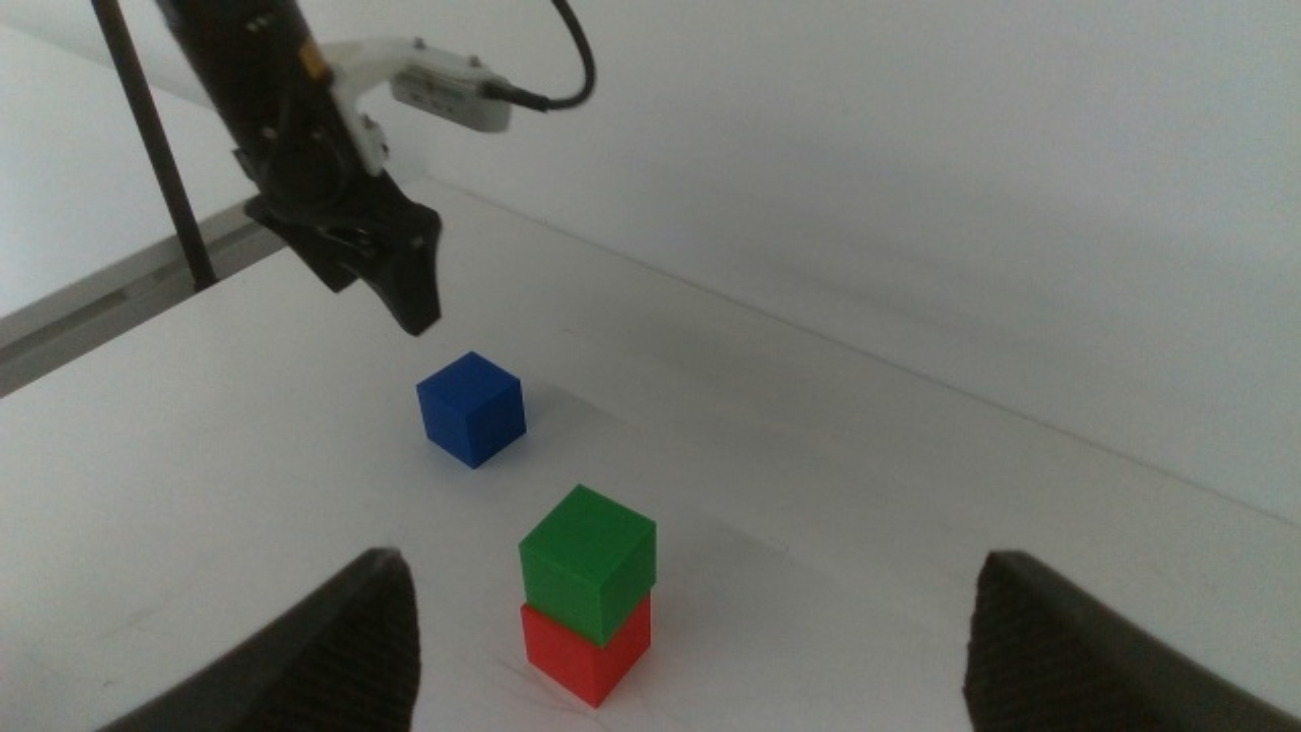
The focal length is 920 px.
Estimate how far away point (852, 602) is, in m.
0.556
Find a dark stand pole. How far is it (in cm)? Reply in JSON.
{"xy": [137, 108], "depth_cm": 72.4}
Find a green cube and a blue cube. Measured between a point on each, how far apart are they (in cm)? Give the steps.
Green cube: pixel (590, 547), depth ≈ 44.8 cm
Blue cube: pixel (472, 395), depth ≈ 61.0 cm
Difference in the image plane ≈ 11.3 cm
Depth difference = 61.0 - 44.8 = 16.2 cm
Straight-line distance = √(difference in the image plane² + depth difference²) = √(11.3² + 16.2²) = 19.8 cm
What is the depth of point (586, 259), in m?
0.817
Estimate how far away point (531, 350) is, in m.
0.725
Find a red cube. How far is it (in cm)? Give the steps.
Pixel: (584, 667)
Edges: (530, 657), (646, 650)
Apparent span = √((646 - 530)² + (657 - 650)²) = 116 px
True span ≈ 6.4 cm
Depth = focal length × true span / apparent span = 920 × 6.4 / 116 = 50.8 cm
